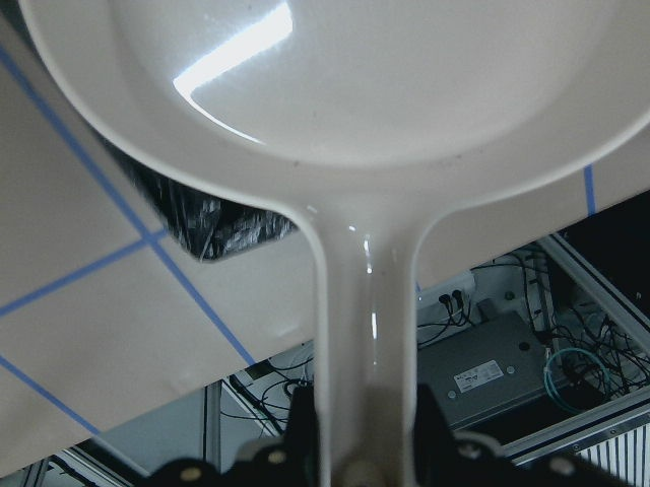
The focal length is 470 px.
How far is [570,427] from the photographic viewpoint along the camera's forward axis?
94.6 cm

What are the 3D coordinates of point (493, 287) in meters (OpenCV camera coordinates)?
(0.553, 0.141, 1.563)

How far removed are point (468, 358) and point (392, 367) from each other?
1.428 meters

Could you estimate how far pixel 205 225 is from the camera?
1.246ft

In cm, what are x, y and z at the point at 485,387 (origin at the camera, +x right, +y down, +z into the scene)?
(46.5, 41.4, 137.4)

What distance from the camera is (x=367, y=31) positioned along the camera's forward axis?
188 mm

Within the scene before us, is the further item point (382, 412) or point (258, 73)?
point (258, 73)

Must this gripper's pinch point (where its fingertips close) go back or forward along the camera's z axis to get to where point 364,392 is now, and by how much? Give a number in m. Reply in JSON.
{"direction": "back", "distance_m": 0.024}

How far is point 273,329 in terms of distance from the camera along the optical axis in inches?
23.46

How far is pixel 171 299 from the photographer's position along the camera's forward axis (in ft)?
1.774

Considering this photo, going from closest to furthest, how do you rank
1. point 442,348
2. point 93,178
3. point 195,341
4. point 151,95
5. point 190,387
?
point 151,95 < point 93,178 < point 195,341 < point 190,387 < point 442,348

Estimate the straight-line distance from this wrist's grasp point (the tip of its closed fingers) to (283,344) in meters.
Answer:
0.464

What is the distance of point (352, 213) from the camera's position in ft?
0.494

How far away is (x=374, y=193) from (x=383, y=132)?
44 millimetres

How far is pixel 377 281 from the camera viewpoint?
0.143 m

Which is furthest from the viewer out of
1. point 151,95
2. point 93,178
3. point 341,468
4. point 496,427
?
point 496,427

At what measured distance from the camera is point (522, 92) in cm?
18.7

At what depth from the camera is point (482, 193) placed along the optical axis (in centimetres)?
15.1

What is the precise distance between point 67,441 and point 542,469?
0.699 meters

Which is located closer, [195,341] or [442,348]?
[195,341]

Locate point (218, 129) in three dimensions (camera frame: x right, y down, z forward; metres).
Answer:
(-0.044, -0.047, 0.193)

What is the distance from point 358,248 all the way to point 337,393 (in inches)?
1.71

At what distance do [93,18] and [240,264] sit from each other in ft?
1.241

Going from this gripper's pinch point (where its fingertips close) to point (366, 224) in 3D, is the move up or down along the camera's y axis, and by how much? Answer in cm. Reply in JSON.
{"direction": "up", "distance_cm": 6.4}

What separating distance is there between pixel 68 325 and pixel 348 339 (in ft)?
1.638

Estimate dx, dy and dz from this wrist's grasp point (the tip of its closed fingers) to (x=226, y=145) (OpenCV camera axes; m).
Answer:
(-0.052, -0.098, 0.028)

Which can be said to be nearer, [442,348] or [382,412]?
[382,412]
